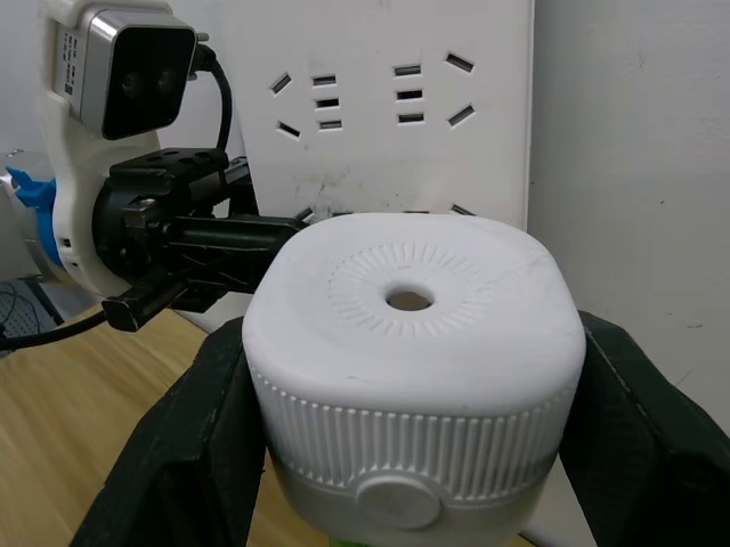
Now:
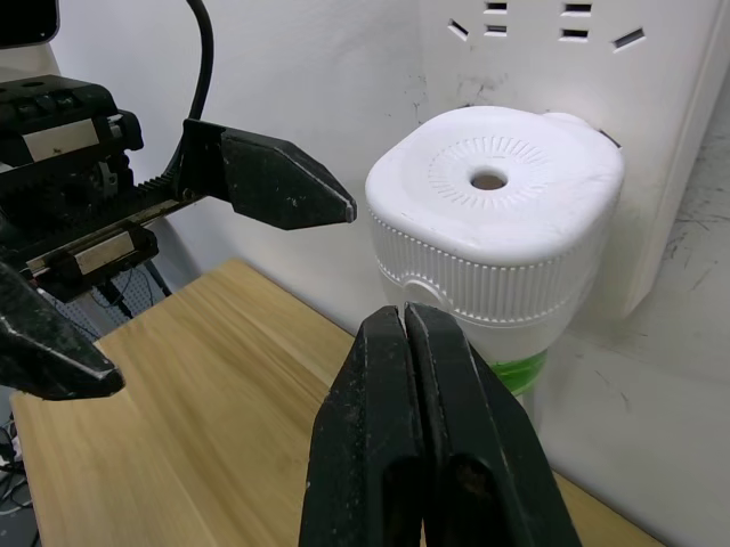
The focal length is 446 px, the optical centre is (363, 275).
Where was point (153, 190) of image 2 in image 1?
moved
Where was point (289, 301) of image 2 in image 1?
[188, 330]
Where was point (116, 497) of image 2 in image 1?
out of view
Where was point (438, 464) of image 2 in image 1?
on the gripper
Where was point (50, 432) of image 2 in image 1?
out of view
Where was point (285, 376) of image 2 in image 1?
hidden
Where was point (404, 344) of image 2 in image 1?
on the gripper
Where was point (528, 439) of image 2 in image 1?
on the gripper
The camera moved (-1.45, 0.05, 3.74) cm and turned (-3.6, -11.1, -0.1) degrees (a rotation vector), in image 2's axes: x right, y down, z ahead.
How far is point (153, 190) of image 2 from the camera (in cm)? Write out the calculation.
Match in image 1: it moved, so can't triangulate
Estimated depth ≈ 16.1 cm
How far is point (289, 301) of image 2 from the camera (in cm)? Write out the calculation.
Match in image 1: (188, 330)
Lens distortion: small
With the camera's turn undone = (188, 330) rotated by (3.6, 11.1, 0.1) degrees = (282, 299)
Shift in x = 282 - 289 = -7 px, too small to triangulate
Estimated depth ≈ 50.1 cm
